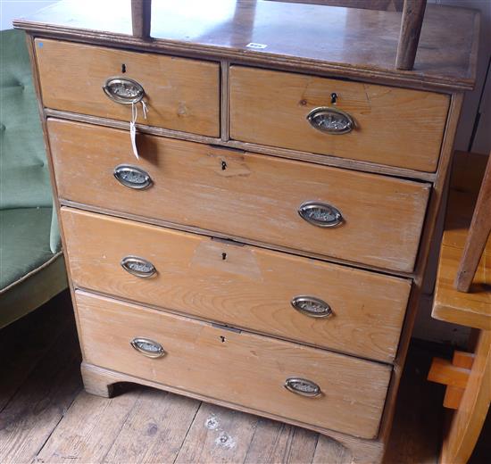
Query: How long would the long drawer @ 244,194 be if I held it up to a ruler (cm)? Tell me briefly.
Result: It's about 78 cm long.
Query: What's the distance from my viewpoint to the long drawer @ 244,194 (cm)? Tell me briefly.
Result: Approximately 206 cm.
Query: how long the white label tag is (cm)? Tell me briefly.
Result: I make the white label tag about 8 cm.
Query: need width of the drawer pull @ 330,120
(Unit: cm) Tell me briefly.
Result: roughly 9 cm
